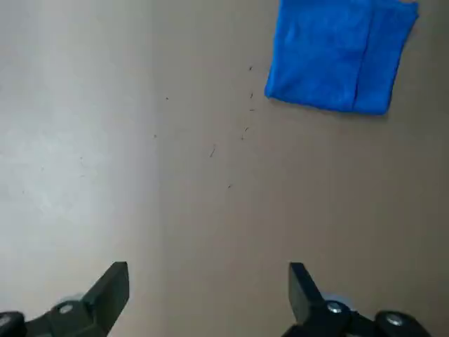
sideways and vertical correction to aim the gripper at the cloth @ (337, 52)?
155 mm to the right / 184 mm up
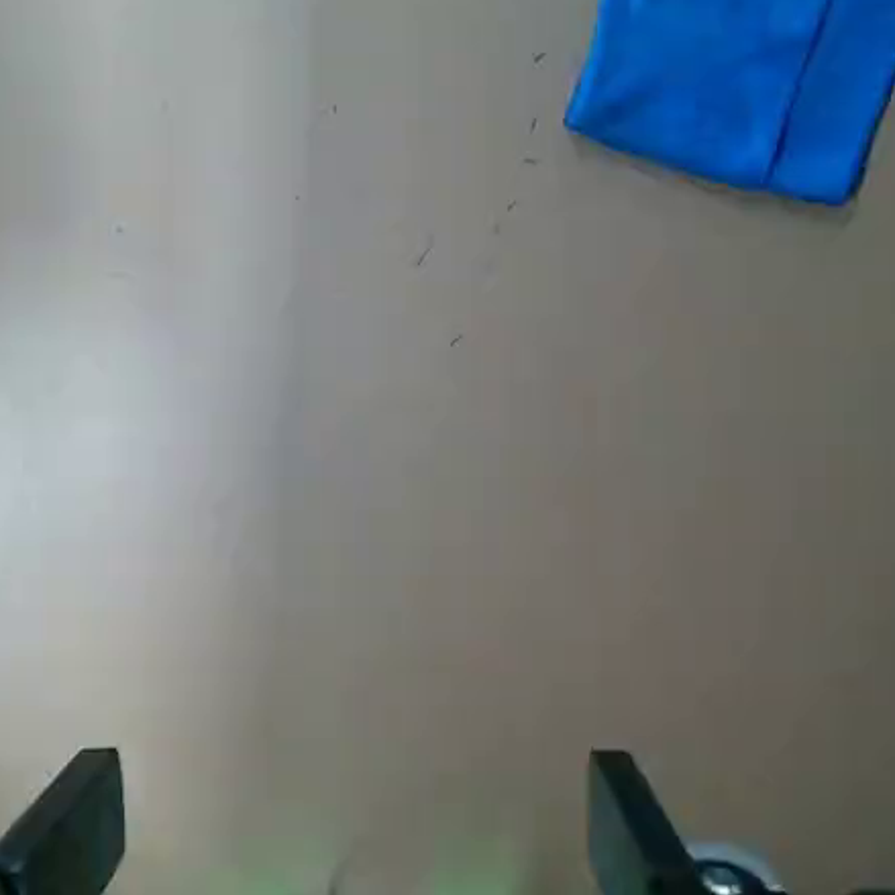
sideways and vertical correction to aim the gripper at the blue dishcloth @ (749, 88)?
202 mm to the right / 241 mm up
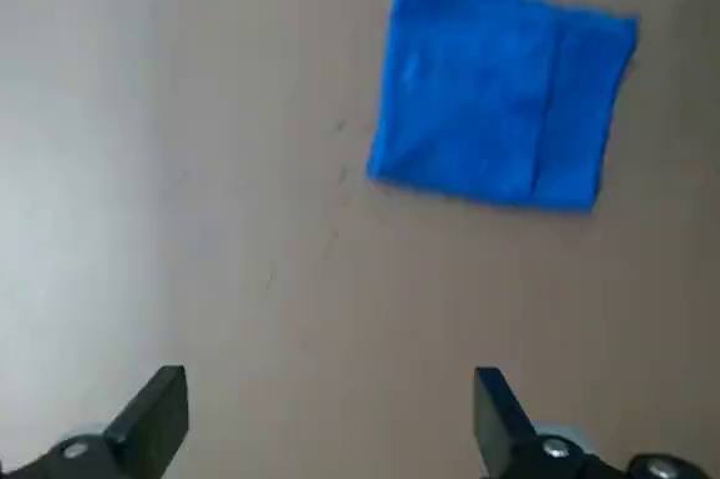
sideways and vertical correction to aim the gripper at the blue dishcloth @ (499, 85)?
106 mm to the right / 114 mm up
